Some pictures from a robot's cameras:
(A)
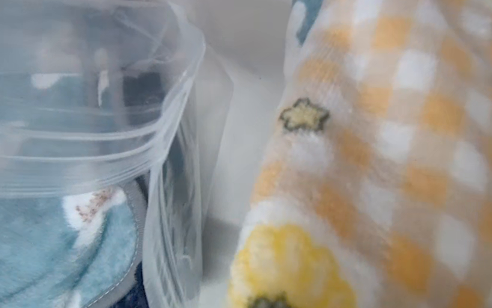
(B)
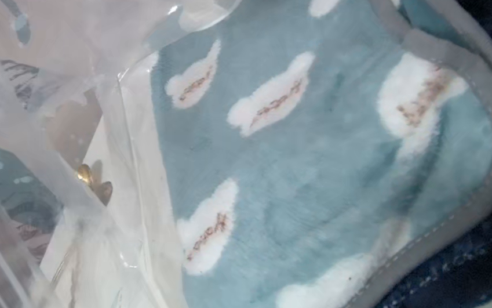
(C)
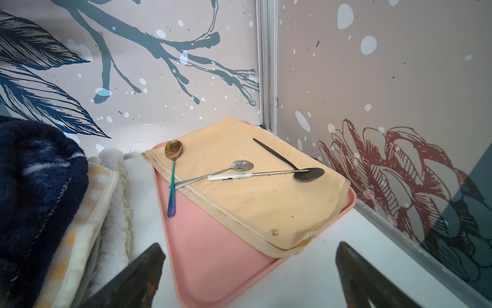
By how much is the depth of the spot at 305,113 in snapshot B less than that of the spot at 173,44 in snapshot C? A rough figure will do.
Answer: 17 centimeters
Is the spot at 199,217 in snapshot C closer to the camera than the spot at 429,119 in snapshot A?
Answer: No
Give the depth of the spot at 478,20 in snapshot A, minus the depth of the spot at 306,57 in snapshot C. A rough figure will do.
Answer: -21 centimeters
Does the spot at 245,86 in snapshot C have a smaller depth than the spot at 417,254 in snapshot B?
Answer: No
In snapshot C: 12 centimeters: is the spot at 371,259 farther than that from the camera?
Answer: Yes
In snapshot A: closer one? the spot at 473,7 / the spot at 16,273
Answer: The spot at 473,7
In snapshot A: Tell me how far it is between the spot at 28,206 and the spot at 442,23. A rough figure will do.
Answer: 25 centimeters
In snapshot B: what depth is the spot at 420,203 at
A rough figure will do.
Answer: 20 centimeters
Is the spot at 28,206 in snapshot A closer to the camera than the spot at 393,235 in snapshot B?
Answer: No
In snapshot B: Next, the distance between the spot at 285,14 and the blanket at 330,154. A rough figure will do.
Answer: 13 centimeters
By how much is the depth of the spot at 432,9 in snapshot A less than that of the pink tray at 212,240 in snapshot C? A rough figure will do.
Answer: 8 centimeters
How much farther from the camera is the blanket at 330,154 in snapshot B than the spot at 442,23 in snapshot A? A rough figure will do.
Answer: 8 centimeters
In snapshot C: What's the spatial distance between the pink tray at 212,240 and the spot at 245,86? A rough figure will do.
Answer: 43 centimeters
